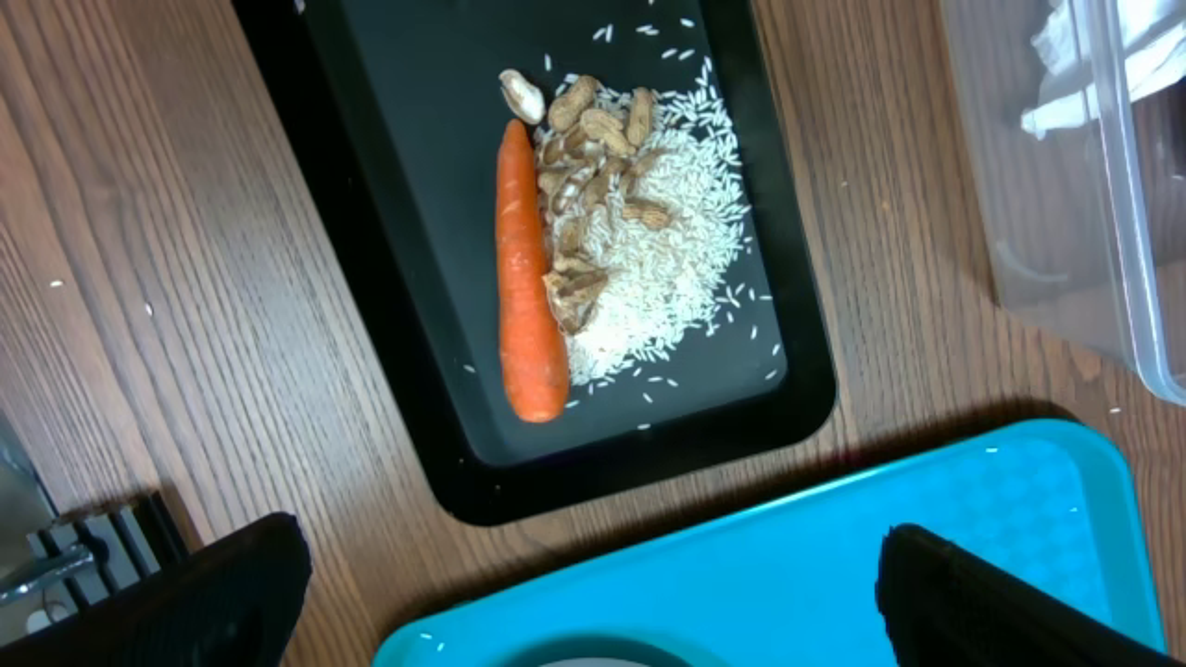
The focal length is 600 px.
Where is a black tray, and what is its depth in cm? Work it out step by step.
Pixel: (380, 67)
Endpoints: (344, 268), (780, 150)
Size in pixels = sqrt((780 - 344)^2 + (268 - 150)^2) = 452 px
True size: about 19.2 cm
Depth = focal length * true size / size in pixels = 600 * 19.2 / 452 = 25.5 cm
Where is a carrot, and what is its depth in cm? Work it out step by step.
Pixel: (532, 352)
Endpoints: (508, 125), (541, 420)
Size in pixels = sqrt((541 - 508)^2 + (420 - 125)^2) = 297 px
True size: about 13.2 cm
Depth = focal length * true size / size in pixels = 600 * 13.2 / 297 = 26.7 cm
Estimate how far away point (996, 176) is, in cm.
25.8
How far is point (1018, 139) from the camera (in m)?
0.231
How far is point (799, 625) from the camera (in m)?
0.335
